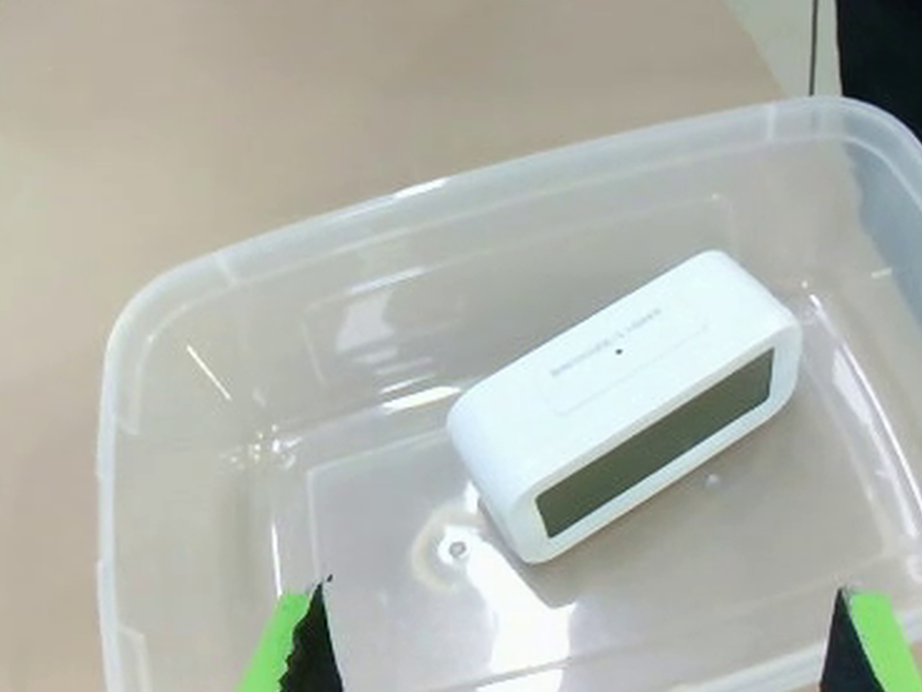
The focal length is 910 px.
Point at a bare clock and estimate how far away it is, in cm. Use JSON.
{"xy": [628, 400], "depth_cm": 31.9}
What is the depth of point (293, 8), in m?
0.607
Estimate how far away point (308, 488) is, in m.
0.396
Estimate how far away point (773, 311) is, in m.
0.333
